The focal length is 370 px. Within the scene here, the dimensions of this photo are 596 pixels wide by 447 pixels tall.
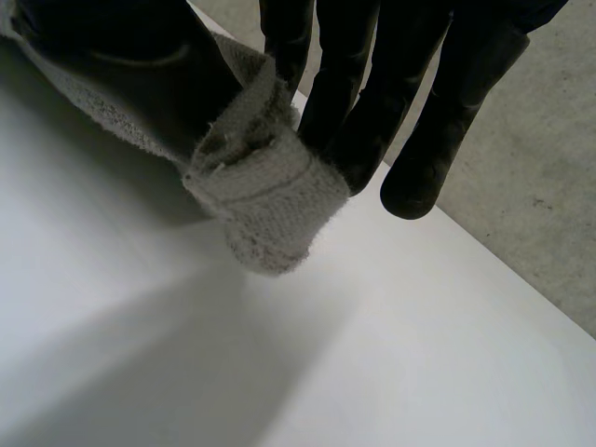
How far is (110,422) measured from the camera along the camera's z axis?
0.136 meters

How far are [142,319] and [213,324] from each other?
37 millimetres

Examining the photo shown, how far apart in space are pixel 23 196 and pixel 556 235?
668 mm

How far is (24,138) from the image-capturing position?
0.695ft

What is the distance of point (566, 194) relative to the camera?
54.9 centimetres

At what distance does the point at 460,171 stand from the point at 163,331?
0.575 meters

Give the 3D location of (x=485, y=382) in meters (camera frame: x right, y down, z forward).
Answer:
(0.154, 0.130, 0.293)

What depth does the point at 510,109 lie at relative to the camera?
0.561 m

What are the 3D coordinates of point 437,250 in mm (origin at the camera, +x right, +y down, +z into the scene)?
(181, 39, 464)

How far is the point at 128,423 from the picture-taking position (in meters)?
0.139

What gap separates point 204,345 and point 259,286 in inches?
2.36

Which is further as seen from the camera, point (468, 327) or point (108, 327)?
point (468, 327)

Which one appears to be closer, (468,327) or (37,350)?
(37,350)

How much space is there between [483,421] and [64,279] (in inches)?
10.95

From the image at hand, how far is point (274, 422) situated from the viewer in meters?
0.171

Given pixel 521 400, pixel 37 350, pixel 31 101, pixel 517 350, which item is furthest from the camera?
pixel 517 350

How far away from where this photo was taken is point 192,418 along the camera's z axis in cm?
15.3

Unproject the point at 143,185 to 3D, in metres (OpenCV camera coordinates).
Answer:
(-0.098, -0.023, 0.238)

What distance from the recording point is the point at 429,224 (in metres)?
0.534

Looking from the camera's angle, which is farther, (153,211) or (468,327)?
(468,327)

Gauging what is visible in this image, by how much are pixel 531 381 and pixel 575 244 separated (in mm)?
324

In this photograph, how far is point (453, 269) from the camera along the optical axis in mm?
446

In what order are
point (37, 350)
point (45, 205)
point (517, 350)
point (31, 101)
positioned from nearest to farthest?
point (37, 350)
point (45, 205)
point (31, 101)
point (517, 350)
